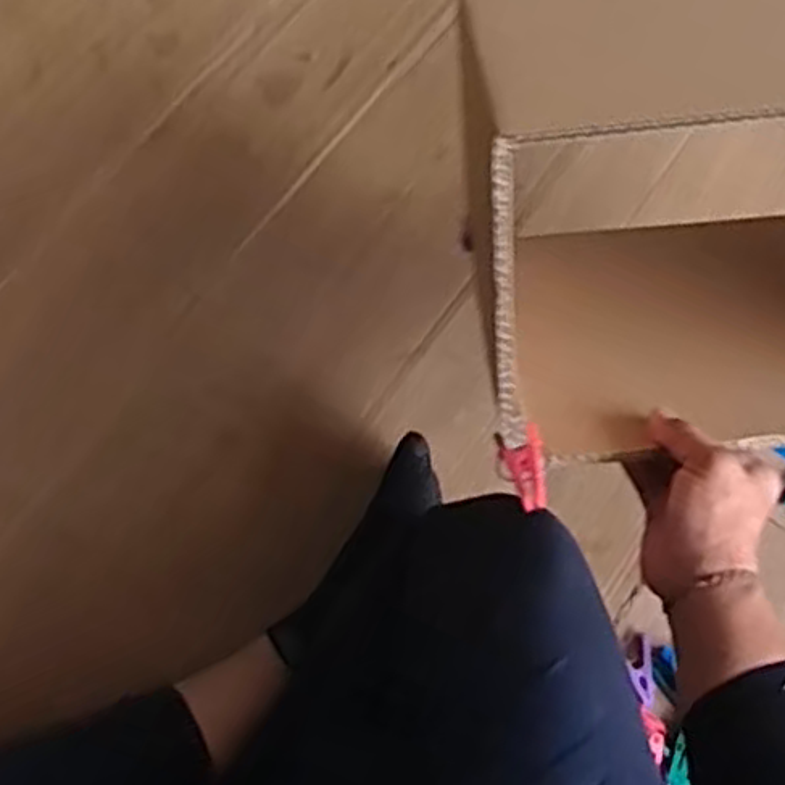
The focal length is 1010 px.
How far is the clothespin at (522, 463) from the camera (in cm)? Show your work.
Edge pixels: (527, 424), (545, 509)
True size: about 4.7 cm
Apparent size = sqrt((545 - 527)^2 + (509 - 424)^2) = 87 px
Distance = focal length * true size / apparent size = 1010 * 4.7 / 87 = 54.6 cm
